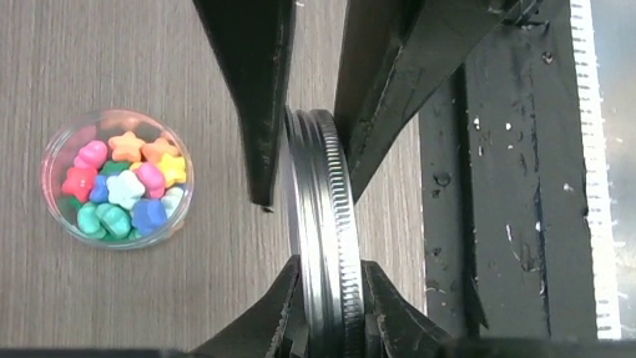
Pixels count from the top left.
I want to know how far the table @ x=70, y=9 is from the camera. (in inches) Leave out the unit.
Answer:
13.7
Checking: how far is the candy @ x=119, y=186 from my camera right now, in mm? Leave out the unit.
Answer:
293
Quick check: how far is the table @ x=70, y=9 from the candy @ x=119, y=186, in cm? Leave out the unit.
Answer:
15.3
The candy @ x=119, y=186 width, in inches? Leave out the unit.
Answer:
2.9
